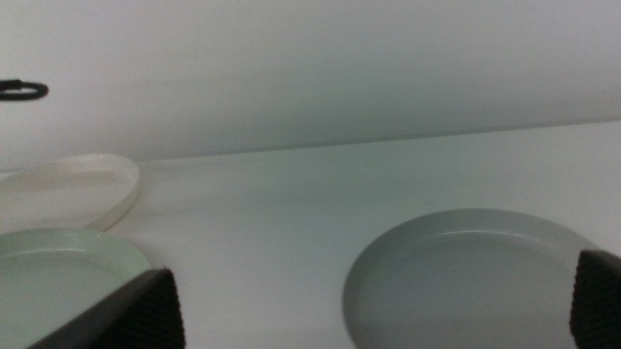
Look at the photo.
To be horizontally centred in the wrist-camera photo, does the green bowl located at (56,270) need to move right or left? Right
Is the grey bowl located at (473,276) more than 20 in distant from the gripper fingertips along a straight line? No
